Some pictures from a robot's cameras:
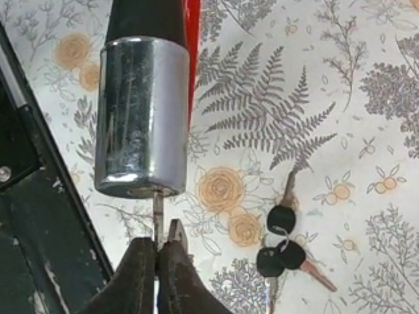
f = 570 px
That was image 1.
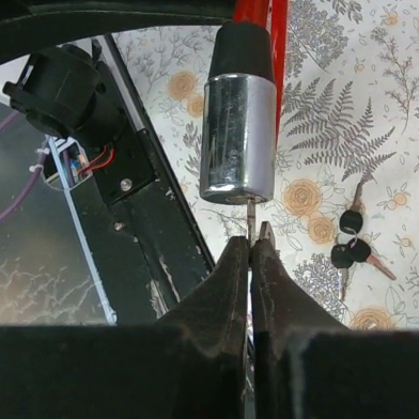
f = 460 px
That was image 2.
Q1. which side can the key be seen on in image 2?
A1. right

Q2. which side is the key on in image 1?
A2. right

